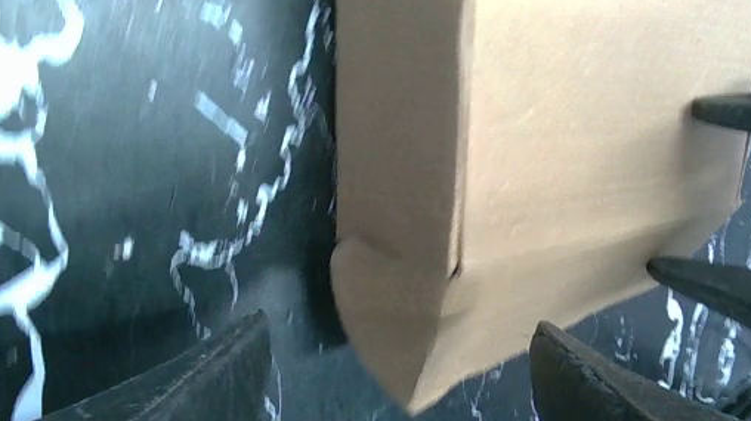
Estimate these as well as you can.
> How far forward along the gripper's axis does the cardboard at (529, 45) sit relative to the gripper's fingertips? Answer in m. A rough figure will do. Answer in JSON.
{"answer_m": 0.06}
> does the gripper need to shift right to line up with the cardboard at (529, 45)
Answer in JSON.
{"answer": true}
